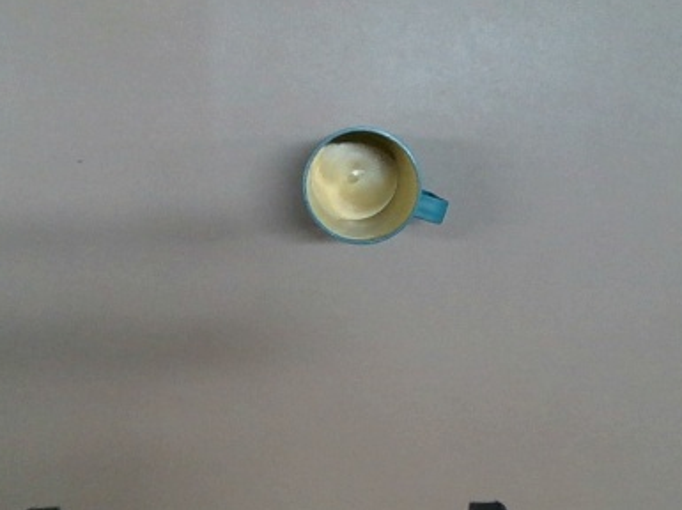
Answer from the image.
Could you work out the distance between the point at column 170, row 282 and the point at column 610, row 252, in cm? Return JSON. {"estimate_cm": 38.1}
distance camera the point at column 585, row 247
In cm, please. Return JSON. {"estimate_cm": 59.8}
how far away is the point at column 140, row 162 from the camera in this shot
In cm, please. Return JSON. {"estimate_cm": 57.2}
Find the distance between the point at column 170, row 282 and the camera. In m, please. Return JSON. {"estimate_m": 0.592}
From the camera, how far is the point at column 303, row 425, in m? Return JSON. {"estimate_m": 0.620}
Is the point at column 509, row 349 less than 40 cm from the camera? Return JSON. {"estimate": false}
